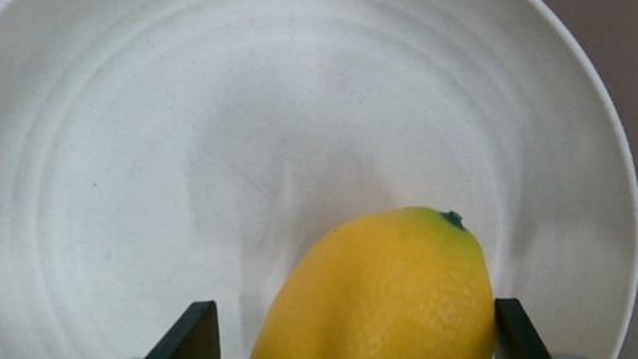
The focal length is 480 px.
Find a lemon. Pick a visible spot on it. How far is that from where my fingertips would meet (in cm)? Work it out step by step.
Where the fingertips would meet: pixel (356, 308), depth ≈ 16.4 cm
Lemon: pixel (378, 333), depth ≈ 11.9 cm
Ahead = object depth - fingertip depth = 11.9 - 16.4 = -4.5 cm
Right of the fingertips ≈ 0.8 cm
Down from the fingertips ≈ -1.0 cm
Distance = √(ahead² + right² + down²) = √((-4.5)² + 0.8² + (-1.0)²) = 4.7 cm
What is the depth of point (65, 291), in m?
0.158
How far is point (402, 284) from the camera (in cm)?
12.5
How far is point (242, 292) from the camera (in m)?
0.170
